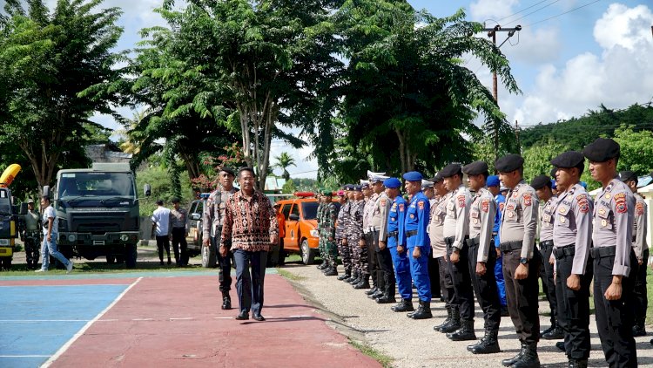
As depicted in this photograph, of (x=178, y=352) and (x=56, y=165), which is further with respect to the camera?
(x=56, y=165)

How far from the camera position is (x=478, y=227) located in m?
8.64

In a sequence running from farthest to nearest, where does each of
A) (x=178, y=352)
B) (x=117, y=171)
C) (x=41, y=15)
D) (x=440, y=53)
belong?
(x=41, y=15) → (x=440, y=53) → (x=117, y=171) → (x=178, y=352)

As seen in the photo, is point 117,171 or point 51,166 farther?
point 51,166

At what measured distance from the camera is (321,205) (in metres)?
19.2

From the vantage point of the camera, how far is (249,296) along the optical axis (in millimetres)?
10586

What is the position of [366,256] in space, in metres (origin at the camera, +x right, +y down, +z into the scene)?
(0.77, 1.41, 15.72)

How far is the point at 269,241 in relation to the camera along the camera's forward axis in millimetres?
10539

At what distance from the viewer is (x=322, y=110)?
25594 millimetres

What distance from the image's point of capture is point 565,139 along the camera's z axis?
70625 millimetres

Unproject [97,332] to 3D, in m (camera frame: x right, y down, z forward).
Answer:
(-2.78, 1.80, 9.80)

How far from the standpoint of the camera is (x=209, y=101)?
27.2 meters

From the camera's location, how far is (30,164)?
33938 millimetres

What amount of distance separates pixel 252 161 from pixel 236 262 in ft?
59.4

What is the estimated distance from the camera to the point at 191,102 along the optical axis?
95.5ft

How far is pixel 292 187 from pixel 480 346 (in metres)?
65.7

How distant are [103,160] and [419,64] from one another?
141 ft

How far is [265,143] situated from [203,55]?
3.94 m

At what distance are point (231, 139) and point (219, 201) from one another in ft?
72.9

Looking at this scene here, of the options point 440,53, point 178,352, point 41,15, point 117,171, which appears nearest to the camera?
point 178,352

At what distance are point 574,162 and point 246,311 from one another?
5.04 meters

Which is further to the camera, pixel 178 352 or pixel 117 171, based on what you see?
pixel 117 171

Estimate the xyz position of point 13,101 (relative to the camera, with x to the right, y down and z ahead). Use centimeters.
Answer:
(-1159, -305, 2995)
